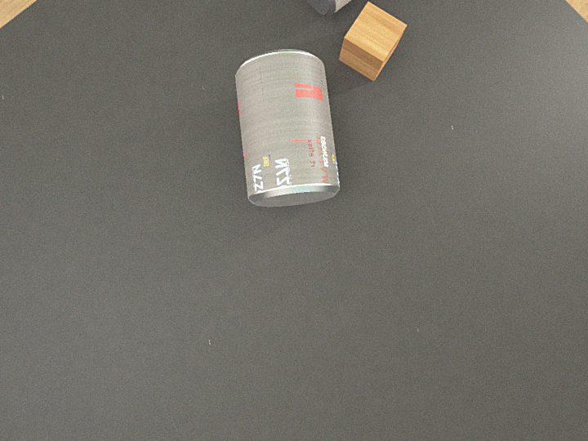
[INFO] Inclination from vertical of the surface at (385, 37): 90 deg
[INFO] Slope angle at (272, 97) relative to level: 14 deg
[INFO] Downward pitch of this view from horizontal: 84 deg
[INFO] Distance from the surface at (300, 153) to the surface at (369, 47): 12.1 cm
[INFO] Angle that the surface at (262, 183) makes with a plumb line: 51 deg
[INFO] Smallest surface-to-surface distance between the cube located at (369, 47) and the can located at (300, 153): 3.2 cm
